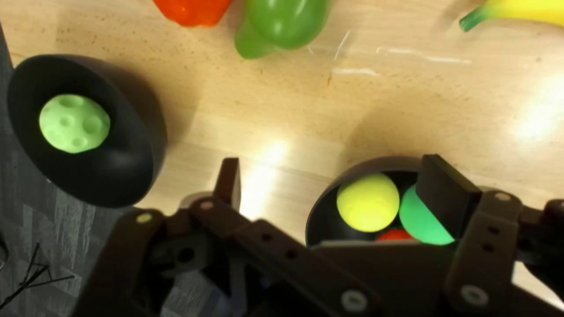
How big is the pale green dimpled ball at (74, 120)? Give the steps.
Physical size ≈ 6.5 cm
Edge pixels: (67, 152), (81, 95)
Size in the image = √((81 - 67)² + (152 - 95)²) = 59 px
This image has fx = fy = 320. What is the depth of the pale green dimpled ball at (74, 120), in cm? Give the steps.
Depth = focal length × physical size / size in the image = 320 × 6.5 / 59 = 35.3 cm
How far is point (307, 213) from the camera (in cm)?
38.5
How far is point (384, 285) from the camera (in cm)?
8.1
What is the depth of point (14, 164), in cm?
181.4
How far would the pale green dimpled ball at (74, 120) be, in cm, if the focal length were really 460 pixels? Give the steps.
Depth = focal length × physical size / size in the image = 460 × 6.5 / 59 = 50.7 cm
